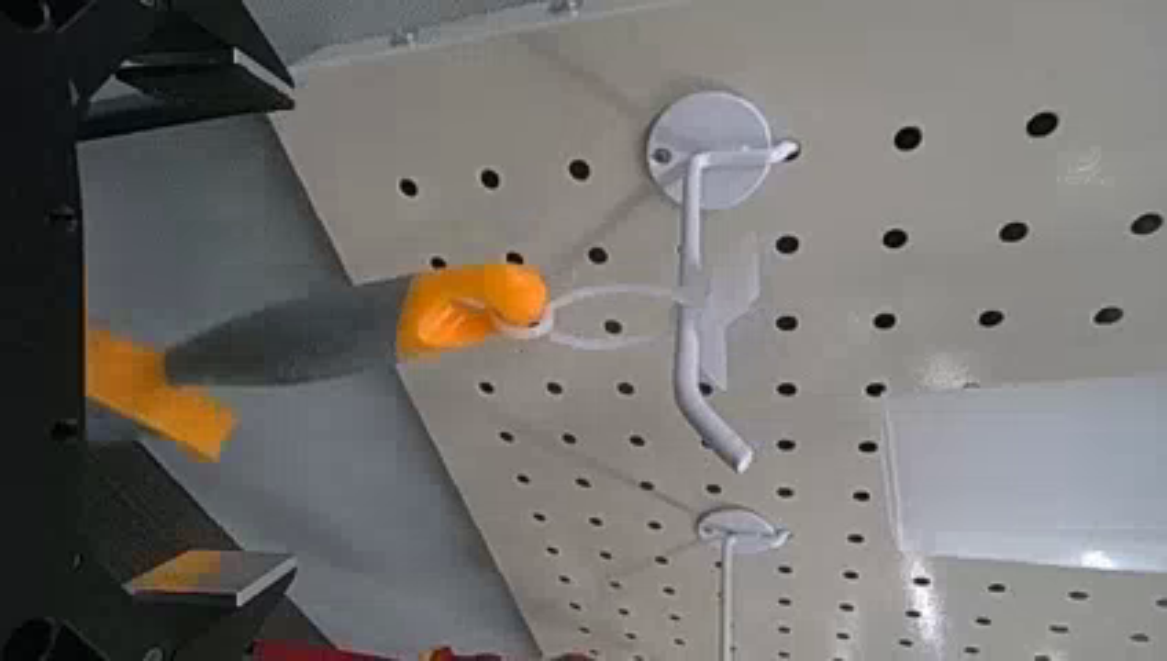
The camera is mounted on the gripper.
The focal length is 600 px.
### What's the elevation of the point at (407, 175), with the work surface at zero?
2.7cm

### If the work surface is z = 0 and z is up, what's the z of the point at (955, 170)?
2.7cm

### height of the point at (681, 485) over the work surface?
2.8cm

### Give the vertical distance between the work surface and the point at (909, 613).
2.8cm

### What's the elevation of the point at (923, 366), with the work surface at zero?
2.7cm

